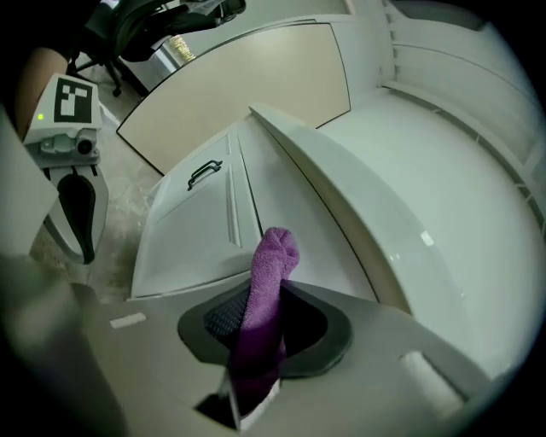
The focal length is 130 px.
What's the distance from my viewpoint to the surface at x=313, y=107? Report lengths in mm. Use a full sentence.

In this image, the depth of the surface at x=313, y=107 is roughly 892 mm.

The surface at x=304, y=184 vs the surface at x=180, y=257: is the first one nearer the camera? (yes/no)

Yes.

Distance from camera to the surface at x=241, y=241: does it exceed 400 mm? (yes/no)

No.

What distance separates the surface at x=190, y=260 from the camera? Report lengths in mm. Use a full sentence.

As far as I can tell, the surface at x=190, y=260 is 203 mm from the camera.

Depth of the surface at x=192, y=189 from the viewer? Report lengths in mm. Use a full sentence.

The camera is separated from the surface at x=192, y=189 by 334 mm.

